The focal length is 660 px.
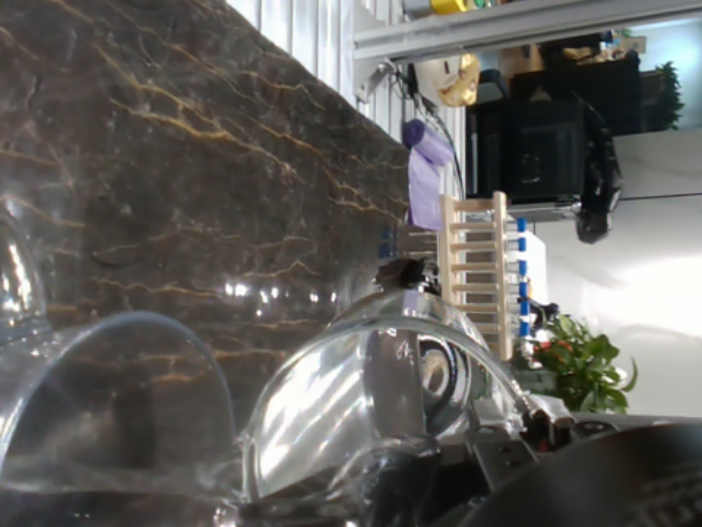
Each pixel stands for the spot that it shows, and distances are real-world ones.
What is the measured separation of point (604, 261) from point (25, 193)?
3861mm

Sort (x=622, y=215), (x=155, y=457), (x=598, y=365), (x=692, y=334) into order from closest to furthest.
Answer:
(x=155, y=457) < (x=598, y=365) < (x=692, y=334) < (x=622, y=215)

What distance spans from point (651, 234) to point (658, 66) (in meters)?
1.192

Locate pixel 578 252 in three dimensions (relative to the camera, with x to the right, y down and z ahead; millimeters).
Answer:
(1363, -66, 3886)

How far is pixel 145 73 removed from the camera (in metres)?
0.387

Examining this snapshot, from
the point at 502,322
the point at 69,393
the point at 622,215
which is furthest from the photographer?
the point at 622,215

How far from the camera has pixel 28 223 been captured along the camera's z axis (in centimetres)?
31.4

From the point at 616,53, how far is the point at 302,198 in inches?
171.81

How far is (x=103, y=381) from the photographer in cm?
35.1

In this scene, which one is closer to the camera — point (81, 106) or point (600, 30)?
point (81, 106)

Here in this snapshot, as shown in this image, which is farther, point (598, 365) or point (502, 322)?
point (598, 365)

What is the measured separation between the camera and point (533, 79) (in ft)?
15.225

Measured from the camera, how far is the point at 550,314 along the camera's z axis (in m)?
2.331

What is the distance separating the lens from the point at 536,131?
320.4 cm

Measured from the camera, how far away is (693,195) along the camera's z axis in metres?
3.664

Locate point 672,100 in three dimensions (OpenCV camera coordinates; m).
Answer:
(2.001, -1.018, 4.020)

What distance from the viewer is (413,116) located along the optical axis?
829 millimetres

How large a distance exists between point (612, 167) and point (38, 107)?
3.407m

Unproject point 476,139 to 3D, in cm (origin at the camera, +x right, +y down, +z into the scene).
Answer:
(63.9, -63.3, 335.4)

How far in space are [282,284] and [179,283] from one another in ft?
0.401

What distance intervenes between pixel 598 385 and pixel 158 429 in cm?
188.5

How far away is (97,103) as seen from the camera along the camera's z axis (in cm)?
35.4

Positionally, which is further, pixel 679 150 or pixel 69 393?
pixel 679 150
